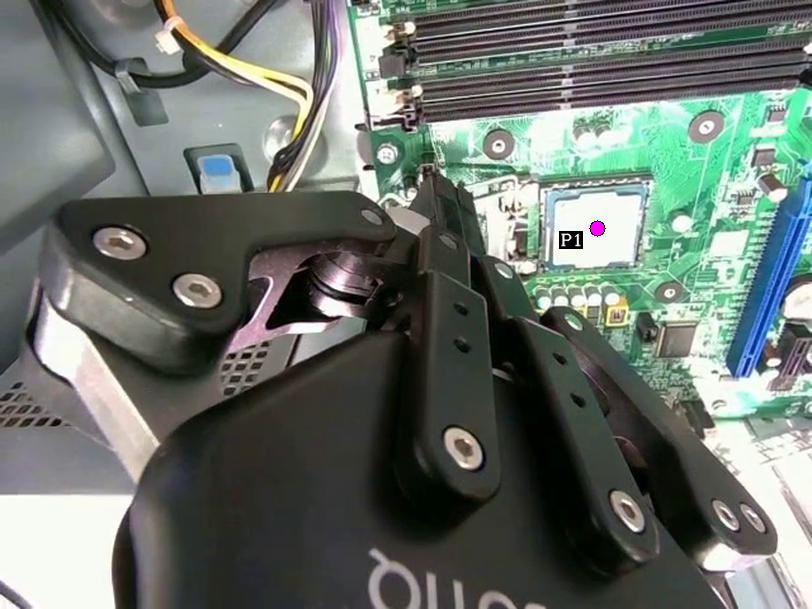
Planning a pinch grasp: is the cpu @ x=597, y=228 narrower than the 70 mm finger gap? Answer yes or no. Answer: Yes
